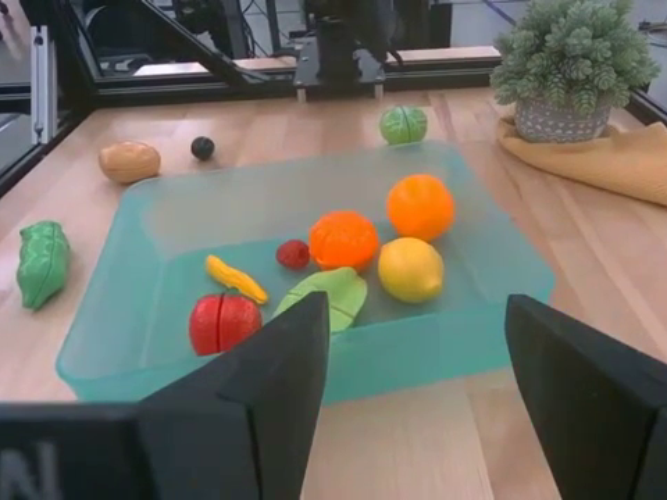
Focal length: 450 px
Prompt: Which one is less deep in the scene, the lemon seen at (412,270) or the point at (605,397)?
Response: Closer: the point at (605,397)

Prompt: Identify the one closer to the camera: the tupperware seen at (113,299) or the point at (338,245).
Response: Going with the tupperware seen at (113,299).

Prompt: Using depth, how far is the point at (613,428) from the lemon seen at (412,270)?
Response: Roughly 0.232 meters.

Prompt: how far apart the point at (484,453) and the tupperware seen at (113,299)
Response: 0.227 meters

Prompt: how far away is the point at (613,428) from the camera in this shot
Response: Around 0.062 meters.

